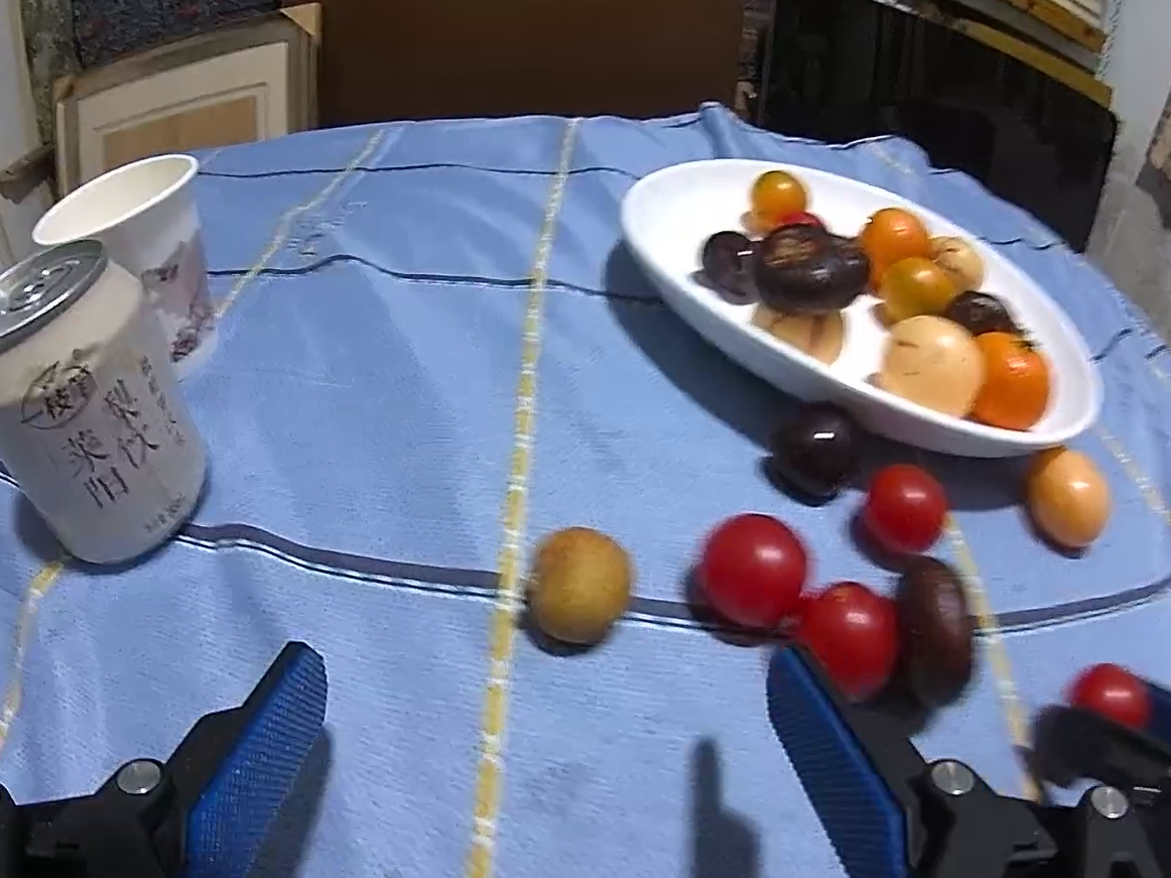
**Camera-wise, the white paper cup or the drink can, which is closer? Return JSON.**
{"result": "drink can"}

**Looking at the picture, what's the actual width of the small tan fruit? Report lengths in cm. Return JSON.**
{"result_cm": 2.6}

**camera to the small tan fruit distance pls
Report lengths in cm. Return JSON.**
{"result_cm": 14.8}

